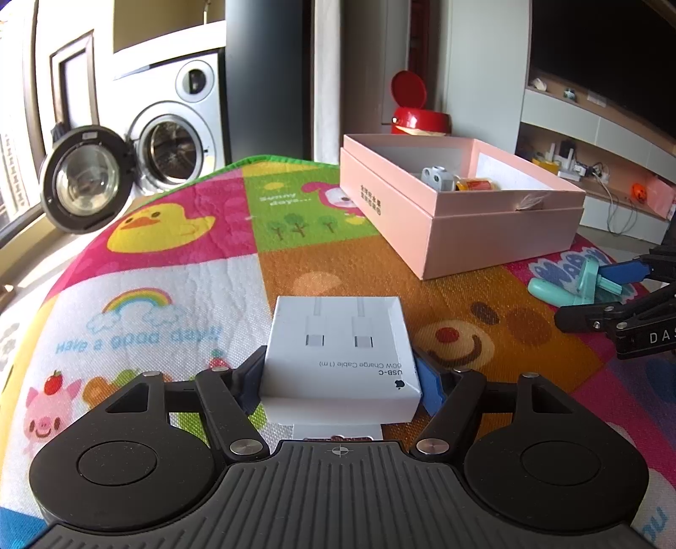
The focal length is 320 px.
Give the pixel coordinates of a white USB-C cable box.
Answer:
[339,347]

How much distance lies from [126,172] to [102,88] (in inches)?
20.15

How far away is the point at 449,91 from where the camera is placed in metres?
1.338

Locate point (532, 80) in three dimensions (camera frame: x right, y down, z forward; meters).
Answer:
(1.067, -1.093, 1.235)

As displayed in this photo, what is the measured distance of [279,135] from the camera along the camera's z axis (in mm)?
1145

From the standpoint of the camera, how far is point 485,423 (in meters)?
0.127

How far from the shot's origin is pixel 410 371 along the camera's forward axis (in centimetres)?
12.4

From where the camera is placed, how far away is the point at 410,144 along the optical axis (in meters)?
0.364

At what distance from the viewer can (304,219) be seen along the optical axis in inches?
12.03

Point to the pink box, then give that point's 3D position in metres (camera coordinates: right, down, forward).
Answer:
(465,228), at (0.090, -0.035, 0.210)

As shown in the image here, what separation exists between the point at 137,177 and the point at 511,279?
63.06 inches

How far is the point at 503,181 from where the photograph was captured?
0.352 m

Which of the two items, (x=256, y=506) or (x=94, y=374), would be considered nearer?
(x=256, y=506)

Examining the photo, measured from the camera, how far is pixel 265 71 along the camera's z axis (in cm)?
98.7

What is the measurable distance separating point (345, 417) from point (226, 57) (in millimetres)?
1308

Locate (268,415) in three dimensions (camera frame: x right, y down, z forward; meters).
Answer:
(-0.029, 0.057, 0.121)

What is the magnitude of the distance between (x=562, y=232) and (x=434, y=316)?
7.17 inches

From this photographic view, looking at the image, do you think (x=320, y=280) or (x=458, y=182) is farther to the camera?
(x=458, y=182)

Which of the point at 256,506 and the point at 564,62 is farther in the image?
the point at 564,62
